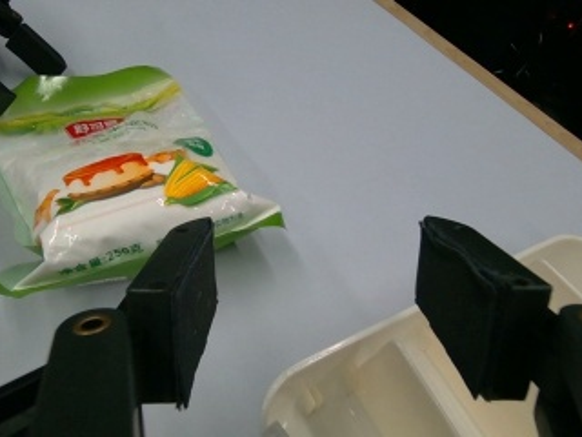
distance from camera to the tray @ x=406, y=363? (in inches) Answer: It's about 6.0 in away.
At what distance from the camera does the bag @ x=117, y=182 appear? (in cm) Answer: I'd say 20.4 cm.
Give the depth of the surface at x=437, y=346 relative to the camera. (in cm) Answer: It's 21.1 cm away.
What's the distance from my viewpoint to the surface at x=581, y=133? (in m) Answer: Close to 1.670 m.
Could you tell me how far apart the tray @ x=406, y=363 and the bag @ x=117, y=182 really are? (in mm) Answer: Straight line: 162 mm.
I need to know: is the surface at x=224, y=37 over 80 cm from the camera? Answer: no
